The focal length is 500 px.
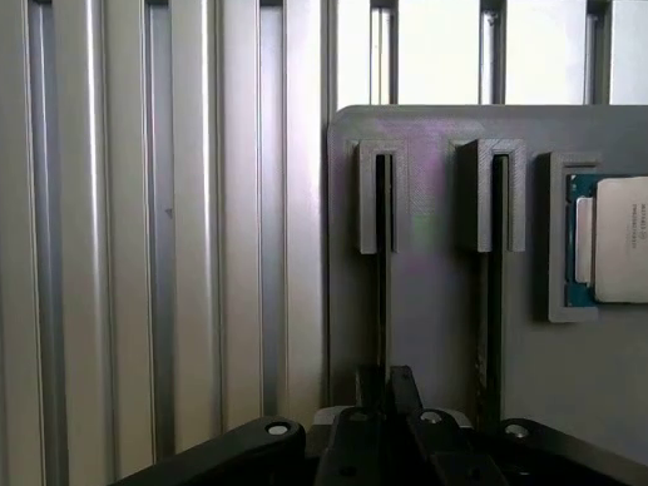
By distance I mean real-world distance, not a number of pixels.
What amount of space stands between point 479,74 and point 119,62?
0.424 ft

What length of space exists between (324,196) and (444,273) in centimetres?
5.1

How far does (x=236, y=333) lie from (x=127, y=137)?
0.081 metres

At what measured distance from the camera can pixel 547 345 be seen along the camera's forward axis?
0.572 feet

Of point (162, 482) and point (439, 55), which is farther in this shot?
point (439, 55)

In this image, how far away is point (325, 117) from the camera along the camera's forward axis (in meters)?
0.178

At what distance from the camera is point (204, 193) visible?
7.09 inches

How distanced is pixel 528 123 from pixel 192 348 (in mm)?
145

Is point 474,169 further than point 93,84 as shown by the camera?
No

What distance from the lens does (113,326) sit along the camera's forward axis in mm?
183

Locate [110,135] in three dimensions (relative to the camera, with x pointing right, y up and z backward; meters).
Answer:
(-0.076, 0.038, -0.179)

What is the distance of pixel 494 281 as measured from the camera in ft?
0.518

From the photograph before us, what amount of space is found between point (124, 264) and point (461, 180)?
123mm

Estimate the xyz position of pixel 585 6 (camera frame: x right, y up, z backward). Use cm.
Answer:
(9.6, 8.7, -17.5)

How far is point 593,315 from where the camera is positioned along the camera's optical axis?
16.3 centimetres

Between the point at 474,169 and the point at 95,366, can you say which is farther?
the point at 95,366

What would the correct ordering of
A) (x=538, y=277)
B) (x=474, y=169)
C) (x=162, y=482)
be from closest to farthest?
(x=162, y=482), (x=474, y=169), (x=538, y=277)

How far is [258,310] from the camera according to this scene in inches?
7.17

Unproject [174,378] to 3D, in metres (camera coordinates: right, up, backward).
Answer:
(-0.055, -0.050, -0.184)

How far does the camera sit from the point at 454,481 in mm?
80

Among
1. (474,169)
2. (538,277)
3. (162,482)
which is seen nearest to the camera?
(162,482)

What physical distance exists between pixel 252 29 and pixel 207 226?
2.85 inches

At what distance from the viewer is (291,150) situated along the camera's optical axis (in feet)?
0.584
